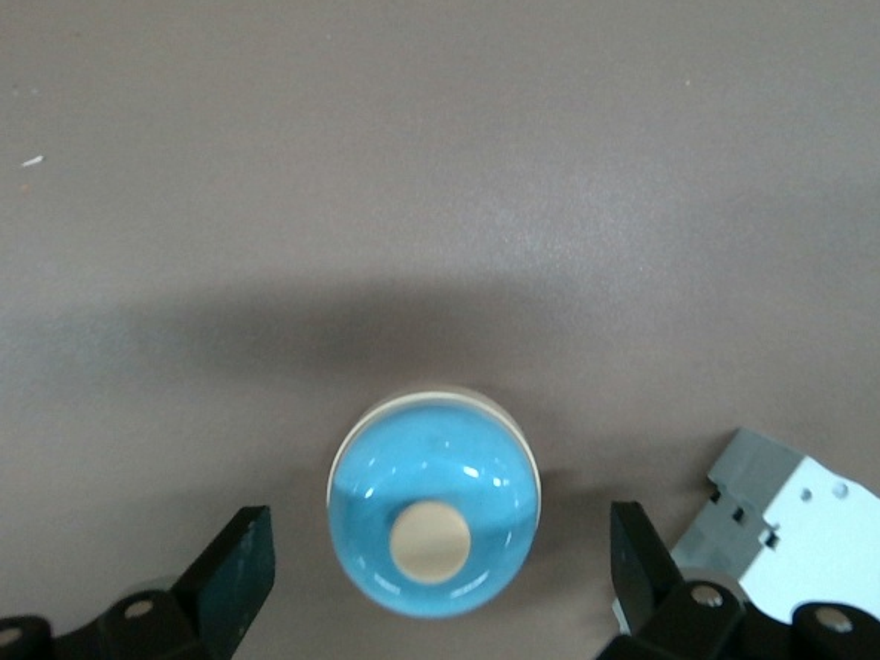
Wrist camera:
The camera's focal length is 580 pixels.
Hey, is the bell within 1 cm of your fingertips right now? (Y/N)
N.

